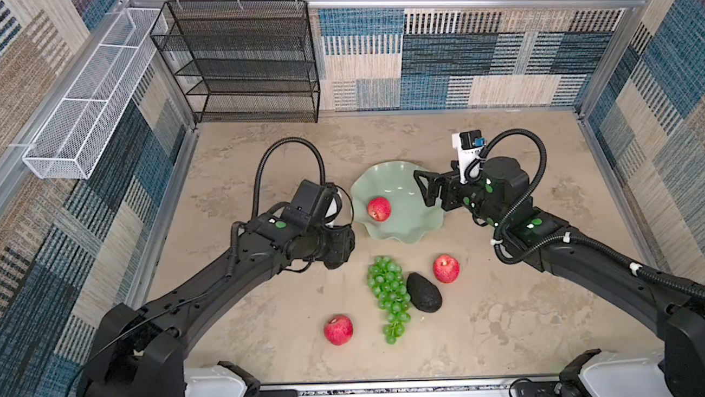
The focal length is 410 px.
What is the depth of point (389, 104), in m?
1.26
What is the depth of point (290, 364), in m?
0.81
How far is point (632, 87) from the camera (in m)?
1.05
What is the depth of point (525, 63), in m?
1.15
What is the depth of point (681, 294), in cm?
45.7
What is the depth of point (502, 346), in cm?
82.2
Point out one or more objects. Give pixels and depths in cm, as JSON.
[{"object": "green grape bunch", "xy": [387, 283], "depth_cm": 86.8}, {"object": "black wire shelf rack", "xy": [235, 61], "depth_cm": 112.9}]
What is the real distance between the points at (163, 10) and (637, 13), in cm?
111.1
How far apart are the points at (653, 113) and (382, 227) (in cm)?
69.5
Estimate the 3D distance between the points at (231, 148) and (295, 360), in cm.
60.2
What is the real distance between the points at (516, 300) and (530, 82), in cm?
63.7
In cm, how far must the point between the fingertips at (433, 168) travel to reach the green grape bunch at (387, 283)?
26.3
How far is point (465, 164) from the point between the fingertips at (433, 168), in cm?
11.4
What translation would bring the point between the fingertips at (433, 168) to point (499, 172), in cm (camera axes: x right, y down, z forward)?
7.3, -0.1, -19.8
